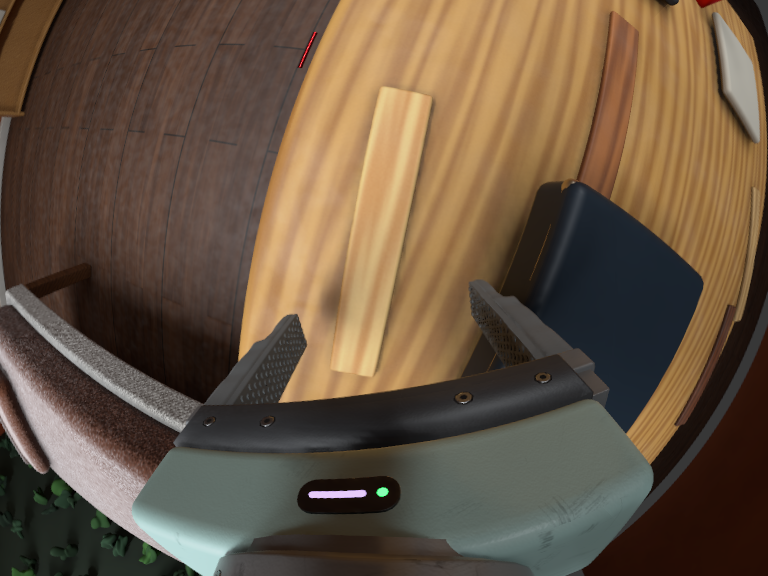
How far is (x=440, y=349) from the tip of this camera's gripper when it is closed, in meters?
0.07

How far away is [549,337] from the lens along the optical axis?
0.315 feet

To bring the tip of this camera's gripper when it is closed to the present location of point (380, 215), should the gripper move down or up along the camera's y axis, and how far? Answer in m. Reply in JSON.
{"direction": "up", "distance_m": 0.066}

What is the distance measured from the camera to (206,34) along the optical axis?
0.72 metres

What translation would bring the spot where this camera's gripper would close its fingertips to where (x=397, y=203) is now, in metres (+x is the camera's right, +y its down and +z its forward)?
(0.009, -0.074, 0.007)

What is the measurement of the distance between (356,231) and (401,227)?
3.1 centimetres

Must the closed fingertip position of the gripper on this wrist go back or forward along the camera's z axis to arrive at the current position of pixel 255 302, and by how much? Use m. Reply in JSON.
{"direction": "forward", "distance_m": 0.037}

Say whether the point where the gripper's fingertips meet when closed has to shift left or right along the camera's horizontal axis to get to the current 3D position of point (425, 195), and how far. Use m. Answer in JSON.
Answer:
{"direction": "right", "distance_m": 0.029}

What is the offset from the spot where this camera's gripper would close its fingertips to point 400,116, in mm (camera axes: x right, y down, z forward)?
(11, -133, -10)

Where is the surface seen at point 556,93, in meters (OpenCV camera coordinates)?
(0.138, -0.155, 0.170)

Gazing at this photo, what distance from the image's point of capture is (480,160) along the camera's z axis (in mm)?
190

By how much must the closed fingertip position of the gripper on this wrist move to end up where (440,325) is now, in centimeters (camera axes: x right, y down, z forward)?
(4.4, 1.2, 4.2)

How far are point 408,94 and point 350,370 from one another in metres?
0.21

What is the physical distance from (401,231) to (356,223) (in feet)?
0.10

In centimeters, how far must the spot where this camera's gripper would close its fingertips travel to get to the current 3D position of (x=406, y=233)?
6.2

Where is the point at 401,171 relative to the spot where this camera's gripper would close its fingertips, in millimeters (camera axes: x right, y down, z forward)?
(11, -95, 1)

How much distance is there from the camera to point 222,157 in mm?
892

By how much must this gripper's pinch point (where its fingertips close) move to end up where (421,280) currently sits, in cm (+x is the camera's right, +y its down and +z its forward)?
(2.7, -2.3, 3.1)

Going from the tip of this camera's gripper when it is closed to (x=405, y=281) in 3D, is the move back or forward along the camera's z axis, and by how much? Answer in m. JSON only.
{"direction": "forward", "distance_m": 0.031}

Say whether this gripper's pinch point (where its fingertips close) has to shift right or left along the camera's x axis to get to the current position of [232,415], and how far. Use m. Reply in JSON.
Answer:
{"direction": "left", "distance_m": 0.044}
